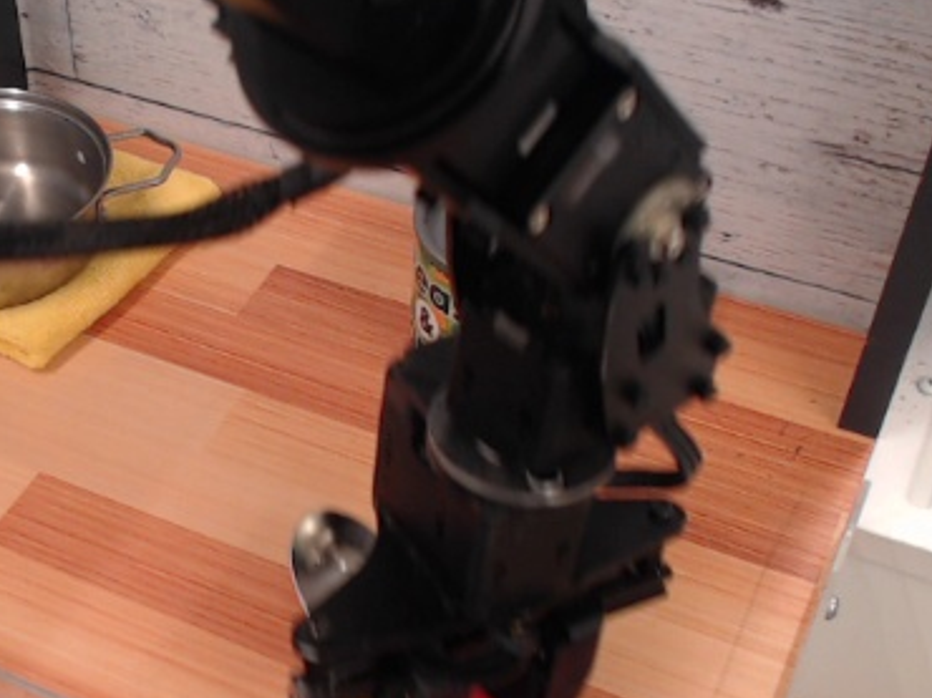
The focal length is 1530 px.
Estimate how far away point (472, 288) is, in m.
0.30
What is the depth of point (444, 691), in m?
0.35
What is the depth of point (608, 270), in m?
0.27
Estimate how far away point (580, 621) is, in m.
0.36
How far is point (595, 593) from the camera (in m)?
0.37
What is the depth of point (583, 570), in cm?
35.7
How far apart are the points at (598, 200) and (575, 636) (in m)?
0.14
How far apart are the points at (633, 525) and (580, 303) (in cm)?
8.5
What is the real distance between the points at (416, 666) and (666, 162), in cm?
13.8
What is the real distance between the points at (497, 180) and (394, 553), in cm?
13.4
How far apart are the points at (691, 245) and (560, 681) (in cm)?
13.6
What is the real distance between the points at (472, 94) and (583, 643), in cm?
19.5
